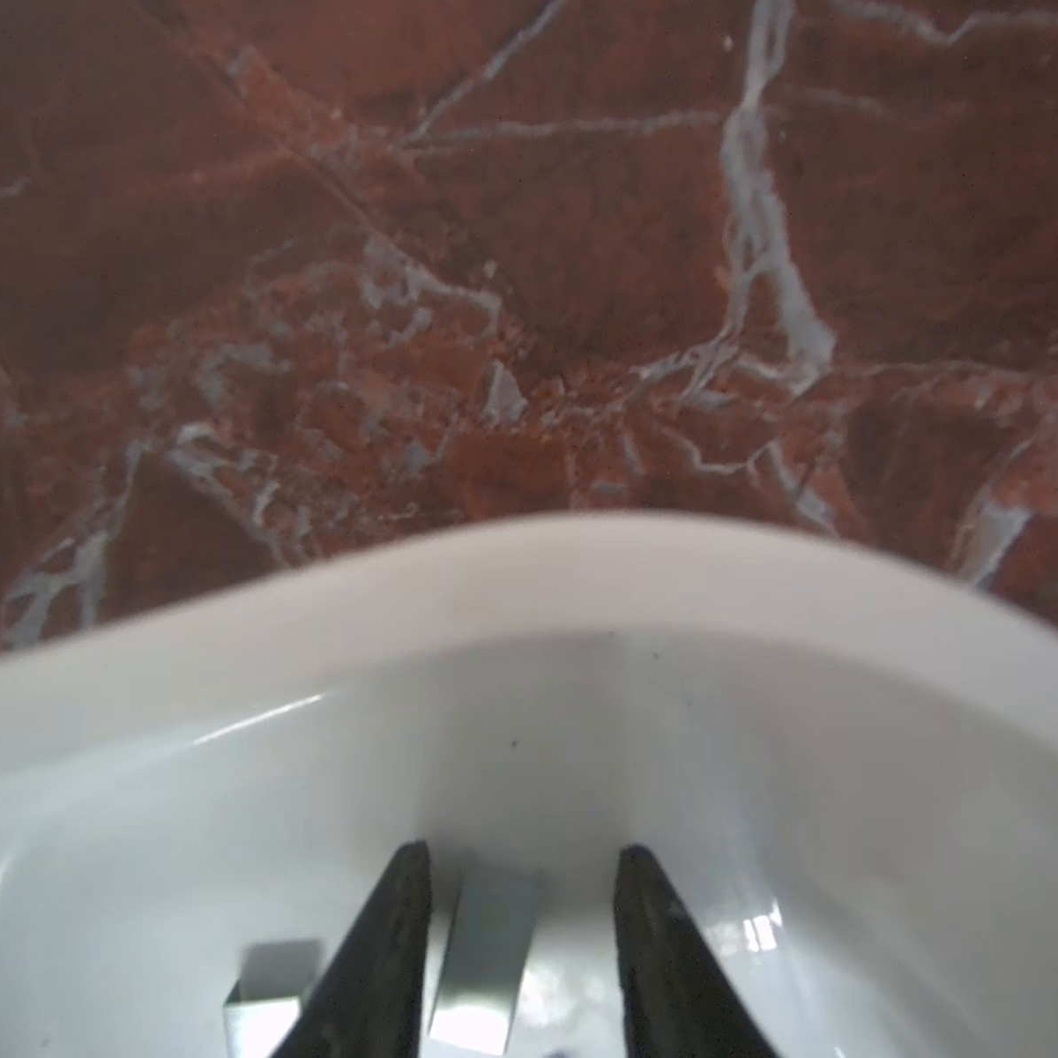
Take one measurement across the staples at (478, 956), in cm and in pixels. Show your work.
Physical size ~ 1.3 cm
Edges: (444, 948), (525, 967)
Apparent size = sqrt((525 - 444)**2 + (967 - 948)**2) = 83 px
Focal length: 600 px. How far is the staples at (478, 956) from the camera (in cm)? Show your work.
Distance = focal length * physical size / apparent size = 600 * 1.3 / 83 = 9.4 cm
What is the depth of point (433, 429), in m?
0.097
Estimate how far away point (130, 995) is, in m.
0.097
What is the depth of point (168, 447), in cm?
9.7
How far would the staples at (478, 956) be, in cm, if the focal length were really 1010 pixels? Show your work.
Distance = focal length * physical size / apparent size = 1010 * 1.3 / 83 = 15.8 cm
